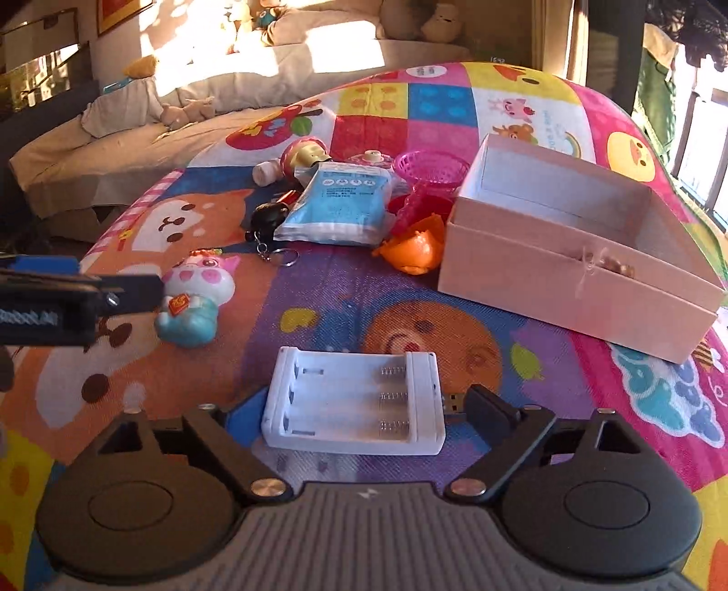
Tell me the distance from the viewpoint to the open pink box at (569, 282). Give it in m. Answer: About 0.172 m
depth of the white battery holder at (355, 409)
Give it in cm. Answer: About 12.3 cm
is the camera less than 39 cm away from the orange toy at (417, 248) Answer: Yes
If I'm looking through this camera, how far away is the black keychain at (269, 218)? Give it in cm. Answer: About 24.3 cm
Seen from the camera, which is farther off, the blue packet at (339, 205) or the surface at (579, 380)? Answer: The blue packet at (339, 205)
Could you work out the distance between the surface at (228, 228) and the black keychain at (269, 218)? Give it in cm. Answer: About 6.4 cm
